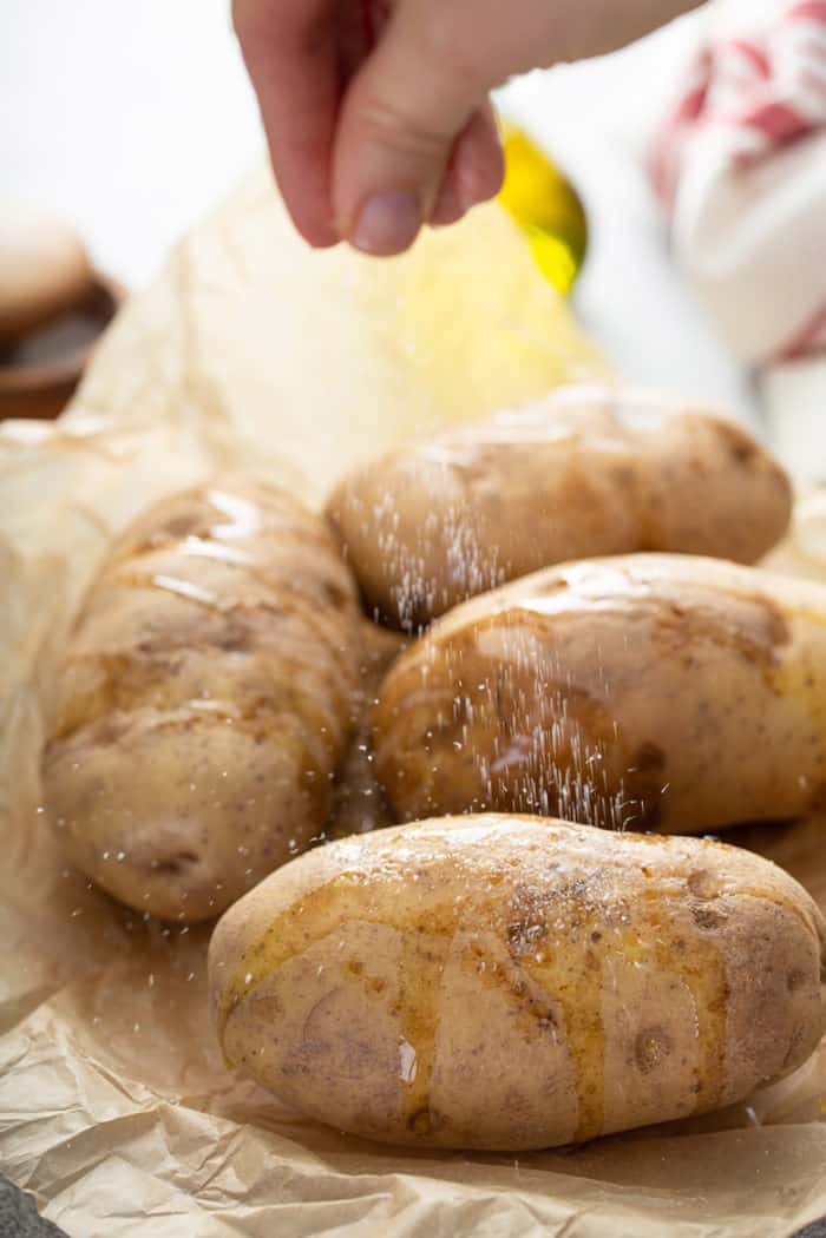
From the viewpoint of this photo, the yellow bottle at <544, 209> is 72.4 cm away.
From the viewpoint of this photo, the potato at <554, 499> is 53.6 cm away.
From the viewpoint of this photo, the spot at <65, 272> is 72.5 cm away.
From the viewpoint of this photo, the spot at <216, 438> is 64.7 cm away.
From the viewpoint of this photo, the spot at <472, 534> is 53.5 cm away.
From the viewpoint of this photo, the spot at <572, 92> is 87.0 cm away.
